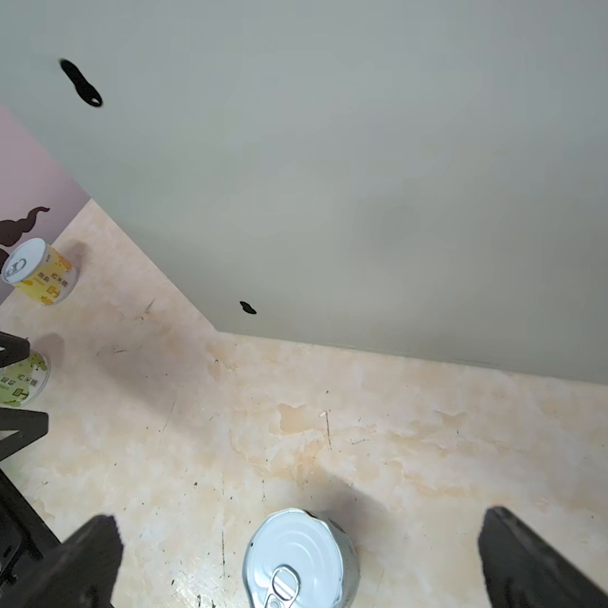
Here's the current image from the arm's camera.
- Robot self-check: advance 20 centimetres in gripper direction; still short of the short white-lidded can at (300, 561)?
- no
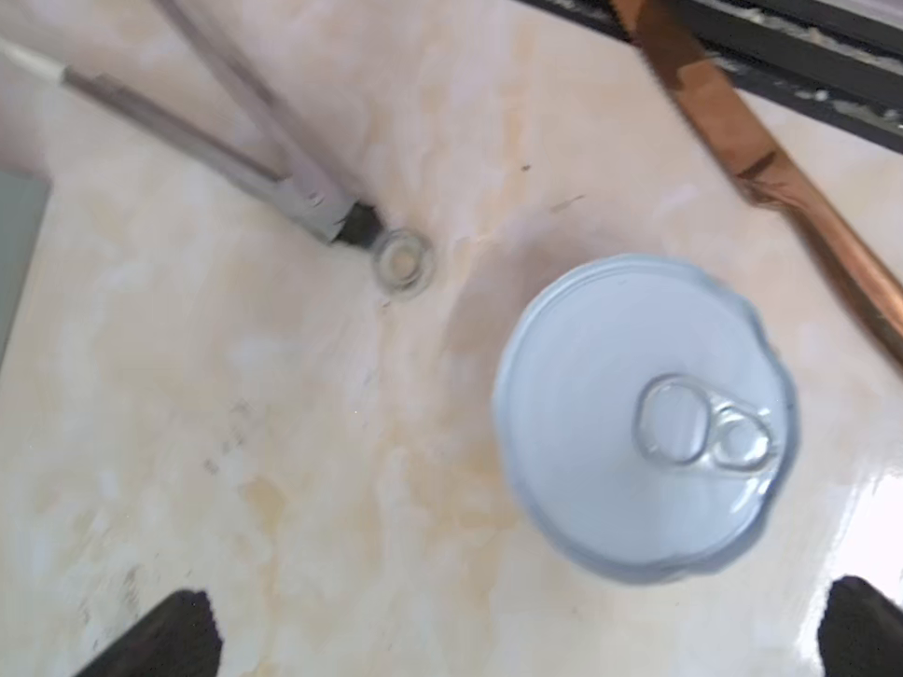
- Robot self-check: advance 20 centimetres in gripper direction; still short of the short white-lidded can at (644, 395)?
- no
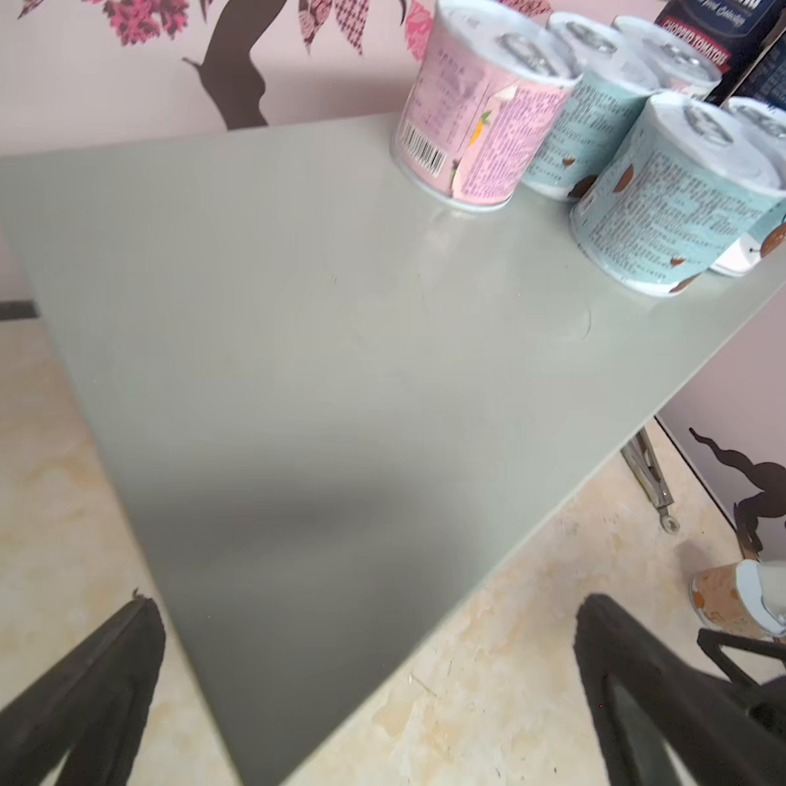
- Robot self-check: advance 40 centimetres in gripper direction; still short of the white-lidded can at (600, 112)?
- no
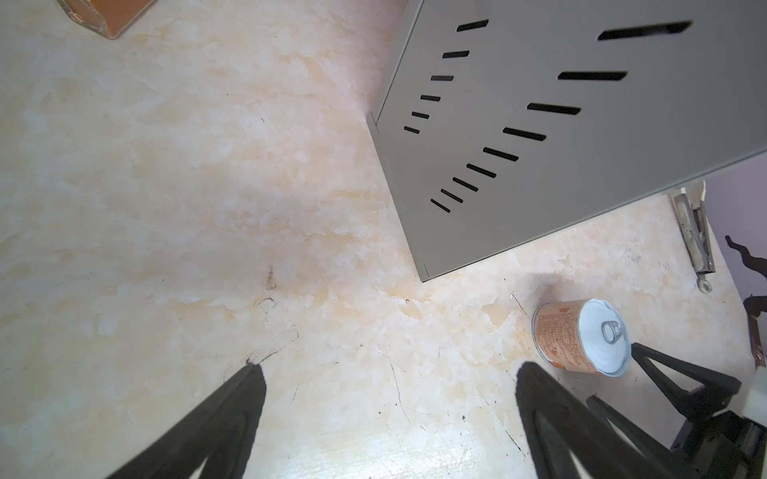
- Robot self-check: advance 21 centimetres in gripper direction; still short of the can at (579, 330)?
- no
